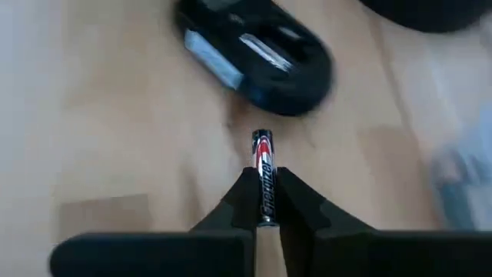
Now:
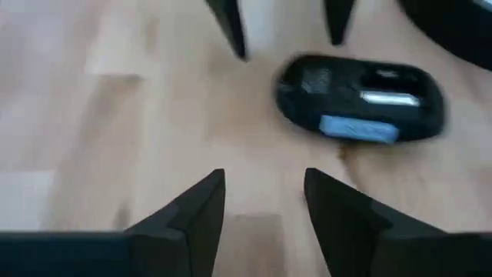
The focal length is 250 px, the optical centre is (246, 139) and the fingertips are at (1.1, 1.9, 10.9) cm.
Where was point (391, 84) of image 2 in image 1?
[283, 42]
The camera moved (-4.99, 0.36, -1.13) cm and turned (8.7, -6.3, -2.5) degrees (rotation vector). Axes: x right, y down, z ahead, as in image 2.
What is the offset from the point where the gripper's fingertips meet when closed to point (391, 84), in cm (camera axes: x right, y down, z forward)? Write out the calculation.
Match in image 1: (283, 42)
Lens distortion: small
Without the rotation = (283, 42) rotated by (-8.7, 6.3, 2.5) degrees = (313, 84)
Shift in x = 313 - 391 = -78 px
Pixels from centre = 313 - 246 = 67 px
Depth = (focal length * move right - pixels from centre * move ahead) / shift = (250 * (-4.99) - 67 * (-1.13)) / (-78) = (-1247.5 - (-75.71)) / (-78) = -1171.79 / (-78) = 15.0 cm
Right of the camera = (x - centre x) * depth / focal length = (391 - 246) * 15.0 / 250 = 8.7 cm
Down from the camera = (y - centre y) * depth / focal length = (84 - 139) * 15.0 / 250 = -3.3 cm
Offset = (right, down, depth) - fingertips = (8.7, -3.3, 15.0) - (1.1, 1.9, 10.9) = (7.6, -5.2, 4.1) cm
Between the fingers? no
